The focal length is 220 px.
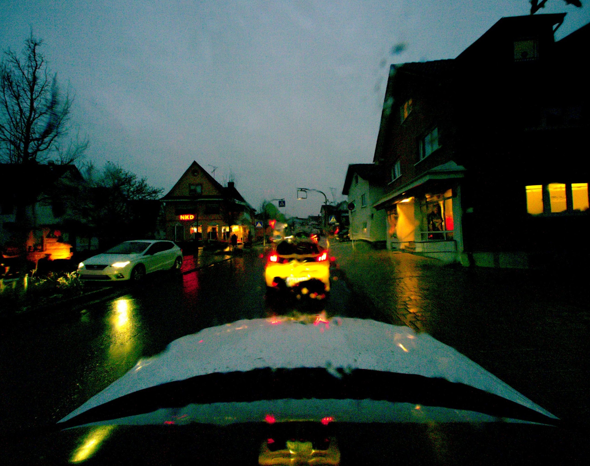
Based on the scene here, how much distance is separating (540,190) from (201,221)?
35.5 meters

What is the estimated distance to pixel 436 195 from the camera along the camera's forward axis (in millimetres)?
11116

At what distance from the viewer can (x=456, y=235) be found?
8.38 meters

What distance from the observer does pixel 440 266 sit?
8.06 meters

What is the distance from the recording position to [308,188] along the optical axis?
73.3 feet

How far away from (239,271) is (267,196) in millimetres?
20398

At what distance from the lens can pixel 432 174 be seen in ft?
26.9

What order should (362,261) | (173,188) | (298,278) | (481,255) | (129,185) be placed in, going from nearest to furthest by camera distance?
(298,278)
(481,255)
(362,261)
(129,185)
(173,188)

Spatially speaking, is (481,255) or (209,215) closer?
(481,255)

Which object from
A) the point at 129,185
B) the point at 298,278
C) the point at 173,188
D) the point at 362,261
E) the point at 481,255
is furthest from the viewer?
the point at 173,188

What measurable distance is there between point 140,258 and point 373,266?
29.2 ft

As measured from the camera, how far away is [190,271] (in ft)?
33.3

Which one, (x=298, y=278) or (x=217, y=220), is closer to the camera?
(x=298, y=278)

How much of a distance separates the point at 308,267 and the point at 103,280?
22.2ft

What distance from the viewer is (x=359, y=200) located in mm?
24169

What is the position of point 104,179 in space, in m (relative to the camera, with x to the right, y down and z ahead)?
(-12.20, -3.41, 14.58)

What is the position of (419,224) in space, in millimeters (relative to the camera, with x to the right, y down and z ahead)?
(6391, -425, 11244)

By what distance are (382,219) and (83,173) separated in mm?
20410

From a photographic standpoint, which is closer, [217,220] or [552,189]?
[552,189]

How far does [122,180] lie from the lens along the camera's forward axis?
15.2 metres

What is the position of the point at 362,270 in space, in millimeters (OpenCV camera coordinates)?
(2573, 1412, 8454)

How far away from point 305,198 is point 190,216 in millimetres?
20987

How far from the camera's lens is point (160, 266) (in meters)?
9.25
